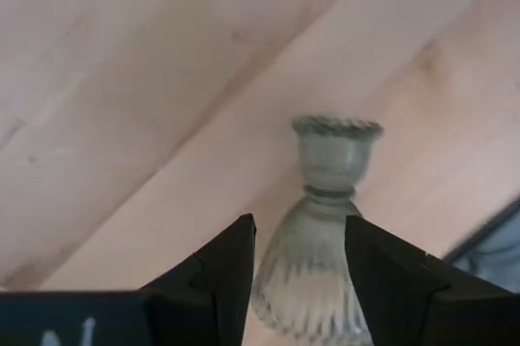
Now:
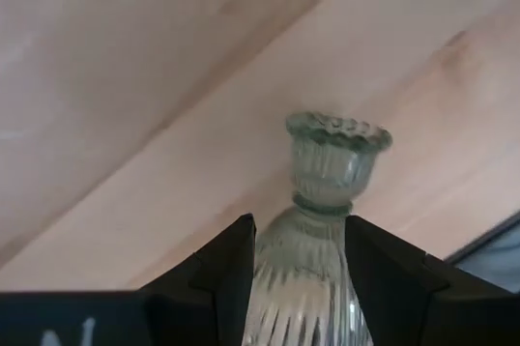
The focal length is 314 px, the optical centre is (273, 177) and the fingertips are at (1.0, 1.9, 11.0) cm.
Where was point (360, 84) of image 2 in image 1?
[353, 88]
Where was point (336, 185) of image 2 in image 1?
[339, 173]
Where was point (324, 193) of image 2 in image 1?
[330, 182]
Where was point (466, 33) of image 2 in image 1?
[437, 41]
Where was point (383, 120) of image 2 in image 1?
[377, 118]
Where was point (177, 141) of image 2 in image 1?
[201, 149]
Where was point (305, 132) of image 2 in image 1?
[310, 129]
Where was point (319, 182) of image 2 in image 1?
[324, 172]
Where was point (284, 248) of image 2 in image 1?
[298, 238]
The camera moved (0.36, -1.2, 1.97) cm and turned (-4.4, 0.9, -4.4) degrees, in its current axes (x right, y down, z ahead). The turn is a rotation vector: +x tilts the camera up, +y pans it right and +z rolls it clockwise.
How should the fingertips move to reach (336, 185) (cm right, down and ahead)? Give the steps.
In image 1: (339, 173)
Lens distortion: small
Without the rotation = (339, 173) rotated by (4.4, -0.9, 4.4) degrees = (335, 154)
Parallax in y = 154 - 185 = -31 px
Pixels from centre = 154 - 177 = -23 px
Depth = (focal length * move down - pixels from centre * move ahead) / parallax = (314 * (-1.2) - (-23) * 1.97) / (-31) = (-376.8 - (-45.31)) / (-31) = -331.49 / (-31) = 10.7 cm
Right of the camera = (x - centre x) * depth / focal length = (336 - 273) * 10.7 / 314 = 2.1 cm
Down from the camera = (y - centre y) * depth / focal length = (185 - 177) * 10.7 / 314 = 0.3 cm
From the fingertips = (right, down, depth) - fingertips = (2.1, 0.3, 10.7) - (1.0, 1.9, 11.0) = (1.1, -1.6, -0.3) cm
Between the fingers? maybe
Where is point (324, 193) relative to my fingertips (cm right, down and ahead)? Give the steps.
In image 1: (330, 182)
Lens distortion: small
Without the rotation = (330, 182) rotated by (4.4, -0.9, 4.4) degrees = (325, 162)
Parallax in y = 162 - 193 = -31 px
Pixels from centre = 162 - 177 = -15 px
Depth = (focal length * move down - pixels from centre * move ahead) / parallax = (314 * (-1.2) - (-15) * 1.97) / (-31) = (-376.8 - (-29.55)) / (-31) = -347.25 / (-31) = 11.2 cm
Right of the camera = (x - centre x) * depth / focal length = (324 - 273) * 11.2 / 314 = 1.8 cm
Down from the camera = (y - centre y) * depth / focal length = (193 - 177) * 11.2 / 314 = 0.6 cm
From the fingertips = (right, down, depth) - fingertips = (1.8, 0.6, 11.2) - (1.0, 1.9, 11.0) = (0.8, -1.3, 0.2) cm
Between the fingers? maybe
